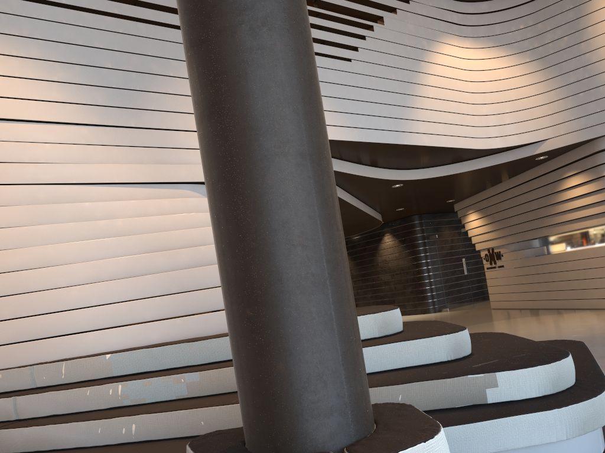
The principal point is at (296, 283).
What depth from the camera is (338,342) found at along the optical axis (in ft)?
4.49

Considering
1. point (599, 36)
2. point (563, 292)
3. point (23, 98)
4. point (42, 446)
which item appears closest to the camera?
point (42, 446)

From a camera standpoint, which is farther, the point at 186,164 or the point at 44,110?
the point at 186,164

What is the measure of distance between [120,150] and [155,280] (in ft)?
4.91

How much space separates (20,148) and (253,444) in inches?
153

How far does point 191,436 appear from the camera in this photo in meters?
3.05

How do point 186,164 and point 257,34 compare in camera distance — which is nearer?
point 257,34

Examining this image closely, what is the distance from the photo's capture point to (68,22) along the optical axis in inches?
181

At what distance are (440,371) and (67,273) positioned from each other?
9.35ft

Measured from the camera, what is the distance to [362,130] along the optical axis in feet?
21.7

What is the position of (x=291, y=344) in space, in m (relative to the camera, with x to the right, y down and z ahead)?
(-0.01, 0.16, 1.33)

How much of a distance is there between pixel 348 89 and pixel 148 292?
400cm

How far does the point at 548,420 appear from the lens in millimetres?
2521

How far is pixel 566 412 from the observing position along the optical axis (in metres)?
2.54

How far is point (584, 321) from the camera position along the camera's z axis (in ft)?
25.9

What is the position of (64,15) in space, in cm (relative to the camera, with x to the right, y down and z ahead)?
(-204, -236, 458)

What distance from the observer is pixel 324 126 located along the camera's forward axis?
1466 millimetres

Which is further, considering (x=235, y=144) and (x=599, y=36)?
(x=599, y=36)

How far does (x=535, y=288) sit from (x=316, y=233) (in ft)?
34.6

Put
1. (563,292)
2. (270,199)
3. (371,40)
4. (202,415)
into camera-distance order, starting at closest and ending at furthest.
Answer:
(270,199) < (202,415) < (371,40) < (563,292)

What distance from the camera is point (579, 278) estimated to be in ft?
31.0

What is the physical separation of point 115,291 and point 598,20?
25.7ft

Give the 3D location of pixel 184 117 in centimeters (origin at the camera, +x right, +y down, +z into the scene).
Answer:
(-111, -164, 516)
